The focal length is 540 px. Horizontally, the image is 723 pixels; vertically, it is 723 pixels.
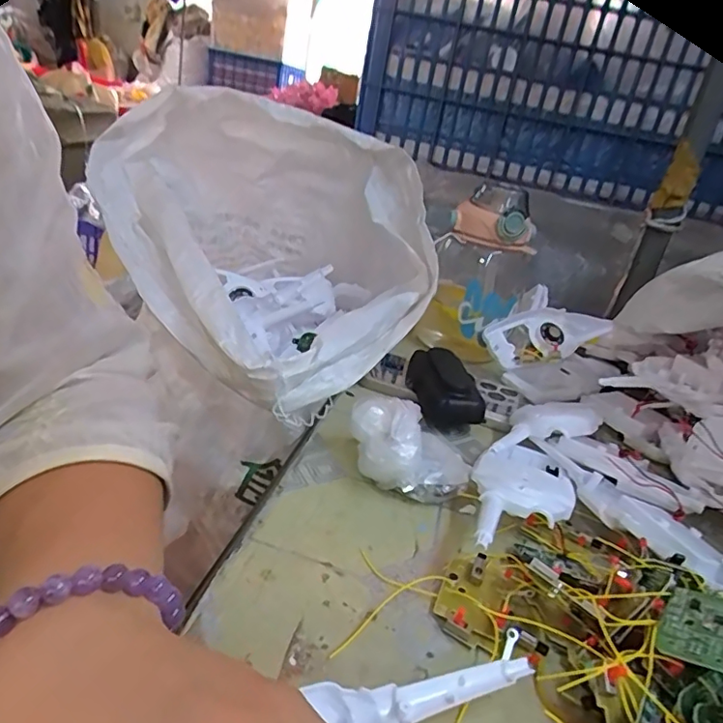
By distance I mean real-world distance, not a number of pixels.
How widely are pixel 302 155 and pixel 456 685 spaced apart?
48.7 centimetres

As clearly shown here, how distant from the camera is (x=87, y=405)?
10.24 inches

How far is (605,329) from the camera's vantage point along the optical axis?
1.974ft

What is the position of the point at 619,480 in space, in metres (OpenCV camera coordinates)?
(0.184, 0.085, 0.387)

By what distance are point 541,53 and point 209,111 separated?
0.833 m

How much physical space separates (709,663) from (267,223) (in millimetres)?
571

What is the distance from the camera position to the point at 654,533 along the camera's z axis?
0.315 m

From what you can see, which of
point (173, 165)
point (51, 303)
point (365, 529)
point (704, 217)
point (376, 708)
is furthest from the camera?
point (704, 217)

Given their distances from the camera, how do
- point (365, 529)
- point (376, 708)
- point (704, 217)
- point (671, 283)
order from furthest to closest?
point (704, 217) → point (671, 283) → point (365, 529) → point (376, 708)

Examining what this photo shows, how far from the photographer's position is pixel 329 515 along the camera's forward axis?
0.322 metres

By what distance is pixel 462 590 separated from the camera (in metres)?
0.280

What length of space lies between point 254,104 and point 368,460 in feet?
1.190

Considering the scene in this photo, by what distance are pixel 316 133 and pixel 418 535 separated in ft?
1.298

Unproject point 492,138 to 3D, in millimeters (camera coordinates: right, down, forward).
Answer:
(260, -443, 1074)

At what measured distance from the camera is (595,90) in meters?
1.056

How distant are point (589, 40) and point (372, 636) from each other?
1.220 meters

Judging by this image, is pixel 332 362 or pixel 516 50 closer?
pixel 332 362

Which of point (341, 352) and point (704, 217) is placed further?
point (704, 217)

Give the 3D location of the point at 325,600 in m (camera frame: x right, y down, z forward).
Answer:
(-0.018, 0.117, 0.264)

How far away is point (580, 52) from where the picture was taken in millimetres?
1070

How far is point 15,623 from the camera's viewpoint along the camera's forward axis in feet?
0.519

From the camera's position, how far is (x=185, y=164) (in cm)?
57.3

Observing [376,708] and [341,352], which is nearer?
[376,708]
